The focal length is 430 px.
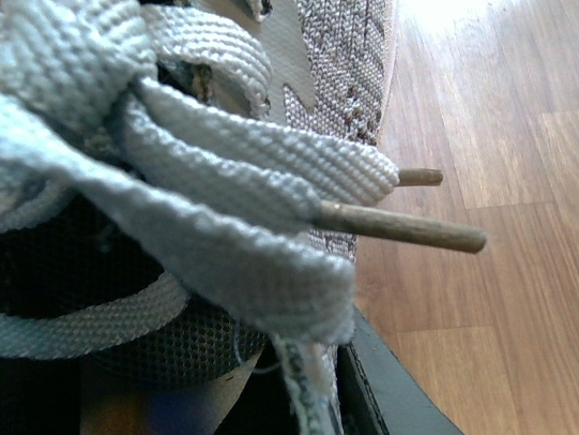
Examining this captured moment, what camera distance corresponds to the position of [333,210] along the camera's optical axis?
68 mm

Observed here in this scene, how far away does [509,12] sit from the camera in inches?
24.97

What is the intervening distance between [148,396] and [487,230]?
0.50 m

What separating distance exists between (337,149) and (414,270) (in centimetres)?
45.2

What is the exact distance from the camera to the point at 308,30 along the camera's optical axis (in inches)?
3.59

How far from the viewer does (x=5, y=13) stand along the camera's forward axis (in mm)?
73

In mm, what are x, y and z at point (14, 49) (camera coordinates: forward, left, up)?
(72, 47, 29)

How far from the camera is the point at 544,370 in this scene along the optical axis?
446 millimetres

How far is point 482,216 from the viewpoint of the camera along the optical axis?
0.52 meters

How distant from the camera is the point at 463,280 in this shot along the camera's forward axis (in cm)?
48.7

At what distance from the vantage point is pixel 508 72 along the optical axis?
0.60 metres

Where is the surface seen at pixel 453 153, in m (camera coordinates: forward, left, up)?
(0.552, -0.212, 0.083)

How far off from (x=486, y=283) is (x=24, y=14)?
1.655 ft

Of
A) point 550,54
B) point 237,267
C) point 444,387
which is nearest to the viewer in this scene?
point 237,267

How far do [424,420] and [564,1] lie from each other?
782 millimetres

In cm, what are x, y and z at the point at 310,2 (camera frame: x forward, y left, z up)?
(9.2, -0.5, 4.7)

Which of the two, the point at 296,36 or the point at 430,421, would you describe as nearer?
the point at 430,421

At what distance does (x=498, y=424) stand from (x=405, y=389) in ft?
1.47

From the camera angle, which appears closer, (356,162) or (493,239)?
(356,162)

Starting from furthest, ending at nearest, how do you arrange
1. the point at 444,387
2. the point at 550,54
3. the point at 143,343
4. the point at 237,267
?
the point at 550,54, the point at 444,387, the point at 143,343, the point at 237,267

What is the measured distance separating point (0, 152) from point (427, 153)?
54.3 cm

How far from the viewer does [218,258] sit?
63mm

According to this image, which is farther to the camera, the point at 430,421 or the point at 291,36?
the point at 291,36
